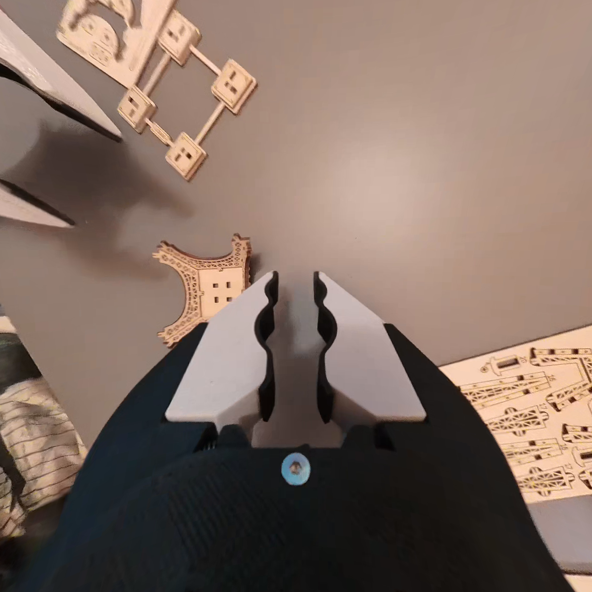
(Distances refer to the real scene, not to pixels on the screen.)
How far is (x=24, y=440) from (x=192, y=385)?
311 mm

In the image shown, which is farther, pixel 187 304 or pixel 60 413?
pixel 60 413

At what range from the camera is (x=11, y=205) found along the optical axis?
0.353 ft

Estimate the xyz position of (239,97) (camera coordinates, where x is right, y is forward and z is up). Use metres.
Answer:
(-0.039, 0.171, 0.137)

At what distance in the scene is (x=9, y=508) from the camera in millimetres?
215

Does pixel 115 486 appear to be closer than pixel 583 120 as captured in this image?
Yes

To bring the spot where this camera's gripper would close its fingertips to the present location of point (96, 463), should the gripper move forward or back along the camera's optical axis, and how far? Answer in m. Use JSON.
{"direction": "back", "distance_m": 0.099}

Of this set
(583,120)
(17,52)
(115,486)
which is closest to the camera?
(115,486)

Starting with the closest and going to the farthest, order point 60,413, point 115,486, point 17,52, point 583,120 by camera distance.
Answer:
1. point 115,486
2. point 17,52
3. point 583,120
4. point 60,413

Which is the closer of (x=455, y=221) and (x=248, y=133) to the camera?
(x=455, y=221)

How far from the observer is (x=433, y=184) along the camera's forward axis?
0.152 metres

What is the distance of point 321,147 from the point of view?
166 millimetres

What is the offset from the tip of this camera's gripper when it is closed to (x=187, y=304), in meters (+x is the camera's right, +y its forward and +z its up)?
(-0.079, 0.028, -0.021)

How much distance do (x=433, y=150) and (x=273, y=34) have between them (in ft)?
0.439

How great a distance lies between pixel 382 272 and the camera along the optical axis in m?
0.162

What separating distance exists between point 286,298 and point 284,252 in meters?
0.033

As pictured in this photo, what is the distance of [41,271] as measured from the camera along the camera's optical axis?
0.233 metres

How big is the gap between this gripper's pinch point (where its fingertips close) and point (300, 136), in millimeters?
96

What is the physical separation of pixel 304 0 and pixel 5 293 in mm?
361

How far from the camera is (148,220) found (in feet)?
0.662

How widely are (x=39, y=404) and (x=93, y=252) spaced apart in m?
0.173

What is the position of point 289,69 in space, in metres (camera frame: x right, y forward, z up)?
(-0.004, 0.167, 0.152)

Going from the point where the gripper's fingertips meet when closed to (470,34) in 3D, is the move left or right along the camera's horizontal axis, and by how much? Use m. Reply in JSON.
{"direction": "right", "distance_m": 0.100}

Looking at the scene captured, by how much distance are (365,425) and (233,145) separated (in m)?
0.195

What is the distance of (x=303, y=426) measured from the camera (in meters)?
0.182

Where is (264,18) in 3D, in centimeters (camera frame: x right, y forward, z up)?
(-2.1, 16.8, 18.8)

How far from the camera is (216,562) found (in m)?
0.039
